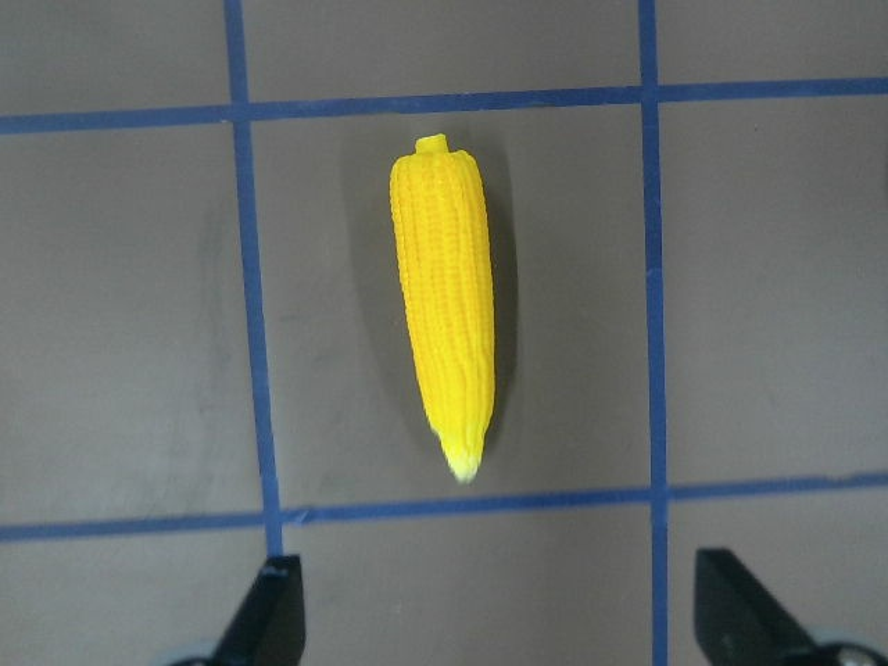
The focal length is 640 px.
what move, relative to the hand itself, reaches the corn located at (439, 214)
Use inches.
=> 0.7 to the left, 4.0 up, 7.1 forward
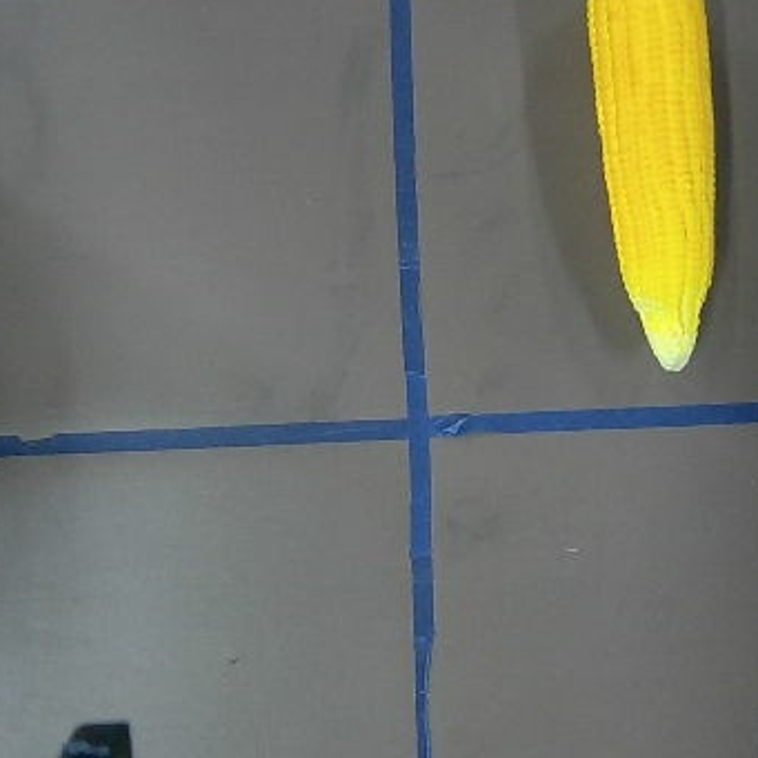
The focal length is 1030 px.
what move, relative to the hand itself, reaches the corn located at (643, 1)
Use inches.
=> 4.1 to the right, 7.3 up, 11.9 forward
